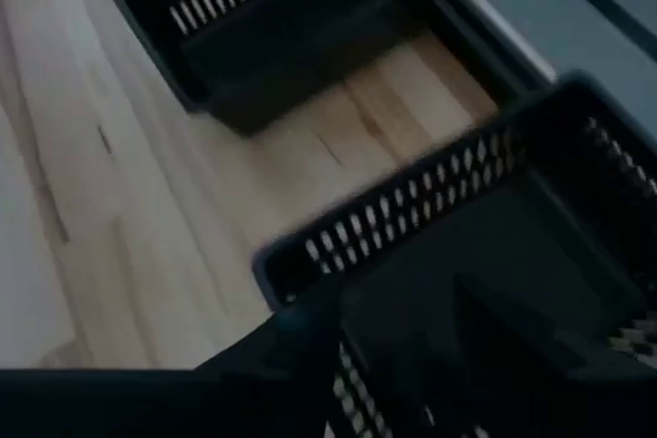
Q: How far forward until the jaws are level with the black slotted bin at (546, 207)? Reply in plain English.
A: 9.2 cm in the pointing direction.
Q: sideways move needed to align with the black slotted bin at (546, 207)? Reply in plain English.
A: 8.4 cm right, roughly.
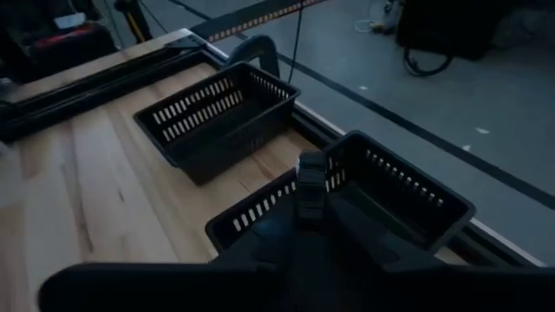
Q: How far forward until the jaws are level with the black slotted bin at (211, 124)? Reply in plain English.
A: 26.2 cm in the pointing direction.
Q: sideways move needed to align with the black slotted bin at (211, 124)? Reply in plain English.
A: 10.1 cm left, roughly.
